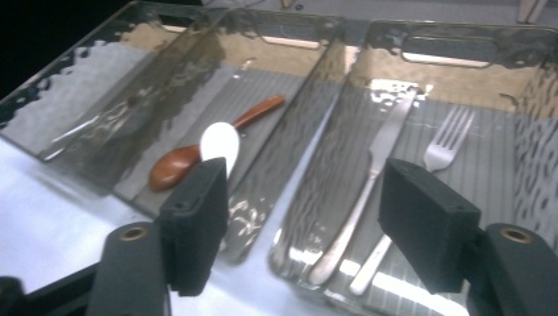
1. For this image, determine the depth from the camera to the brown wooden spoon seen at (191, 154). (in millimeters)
309 mm
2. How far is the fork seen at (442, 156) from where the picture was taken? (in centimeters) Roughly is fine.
26 cm
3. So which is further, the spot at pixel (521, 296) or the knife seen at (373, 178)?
the knife seen at (373, 178)
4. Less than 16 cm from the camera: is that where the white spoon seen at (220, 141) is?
nope
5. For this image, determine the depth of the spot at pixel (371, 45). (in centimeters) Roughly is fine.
30 cm
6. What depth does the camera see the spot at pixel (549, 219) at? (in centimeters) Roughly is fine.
18 cm
